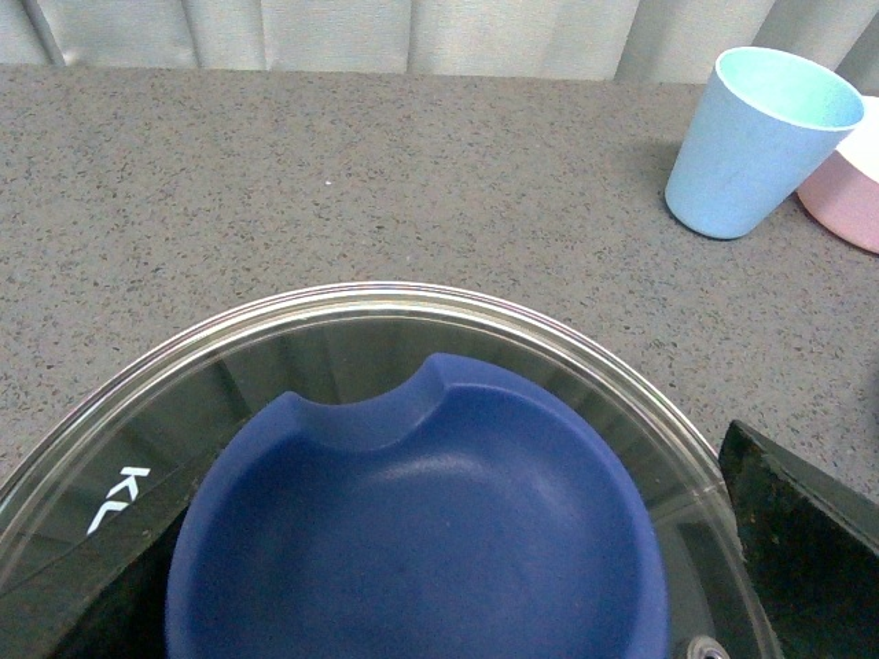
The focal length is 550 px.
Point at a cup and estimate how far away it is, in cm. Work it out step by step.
Pixel: (758, 147)
Endpoints: (693, 121), (812, 170)
Size in pixels = sqrt((812 - 693)^2 + (170 - 121)^2) = 129 px
Physical size ≈ 6.4 cm
Depth = focal length * physical size / size in pixels = 550 * 6.4 / 129 = 27.3 cm
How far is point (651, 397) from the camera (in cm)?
14.1
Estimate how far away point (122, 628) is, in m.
0.062
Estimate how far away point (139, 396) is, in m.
0.130
